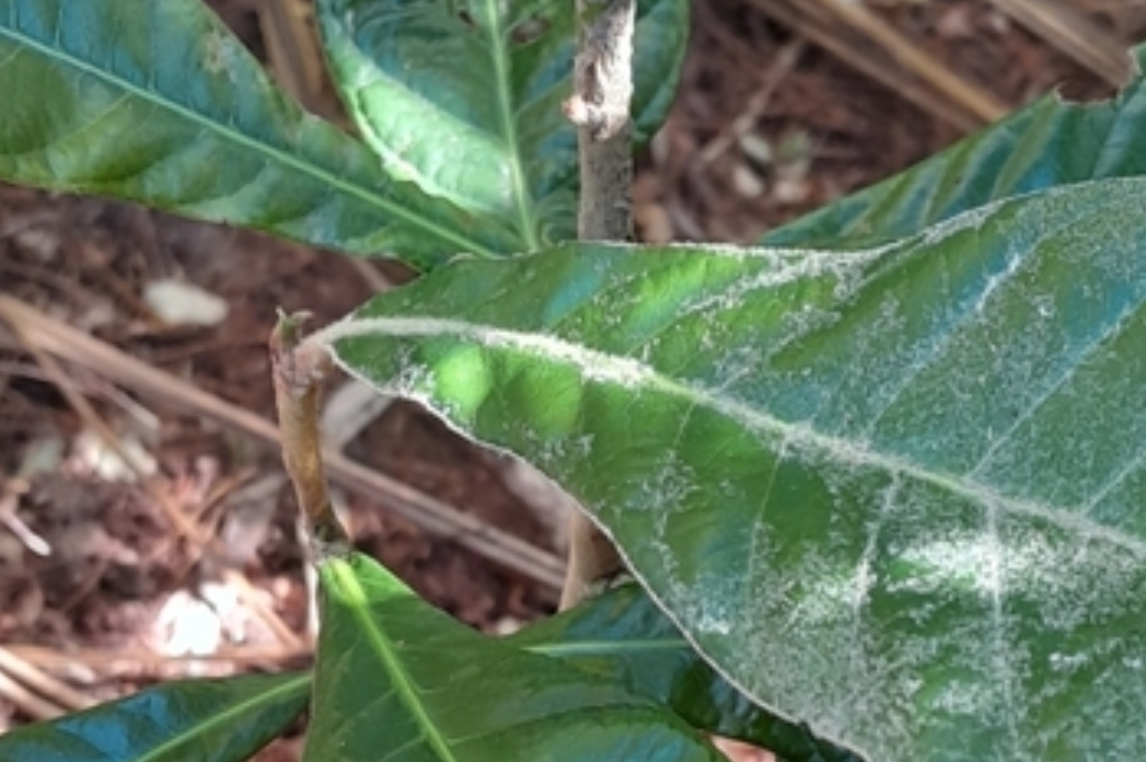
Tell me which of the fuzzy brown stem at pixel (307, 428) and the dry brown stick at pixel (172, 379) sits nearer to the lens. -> fuzzy brown stem
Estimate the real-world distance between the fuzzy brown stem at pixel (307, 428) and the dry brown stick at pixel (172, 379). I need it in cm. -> 40.9
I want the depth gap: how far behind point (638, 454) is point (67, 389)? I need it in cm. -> 48.8
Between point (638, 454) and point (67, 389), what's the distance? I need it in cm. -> 52.8
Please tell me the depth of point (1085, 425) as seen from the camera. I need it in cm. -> 39.0
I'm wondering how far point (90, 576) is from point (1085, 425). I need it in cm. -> 55.8
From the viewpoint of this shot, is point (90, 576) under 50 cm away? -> No.
